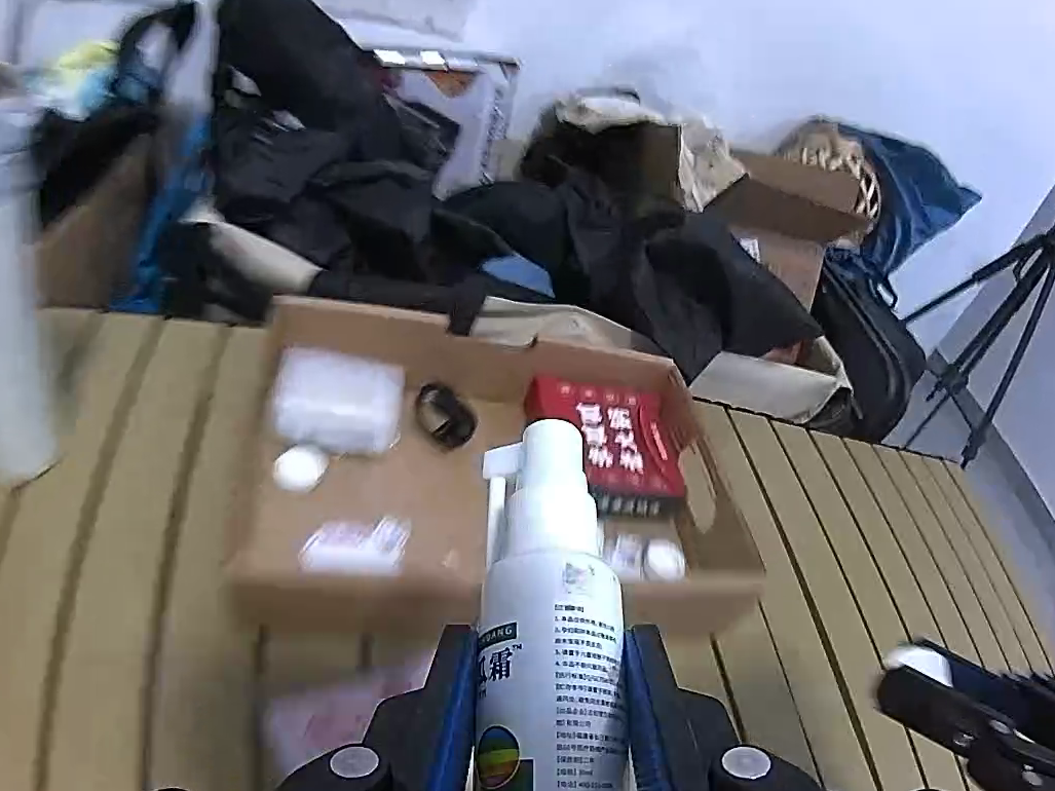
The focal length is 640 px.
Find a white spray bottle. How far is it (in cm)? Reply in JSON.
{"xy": [550, 738], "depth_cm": 9.6}
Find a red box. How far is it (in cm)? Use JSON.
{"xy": [635, 479], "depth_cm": 43.8}
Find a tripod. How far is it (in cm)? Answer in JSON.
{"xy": [1034, 261], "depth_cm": 93.4}
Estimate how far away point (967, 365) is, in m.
1.241
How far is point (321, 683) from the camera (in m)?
0.305
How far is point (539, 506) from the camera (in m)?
0.126
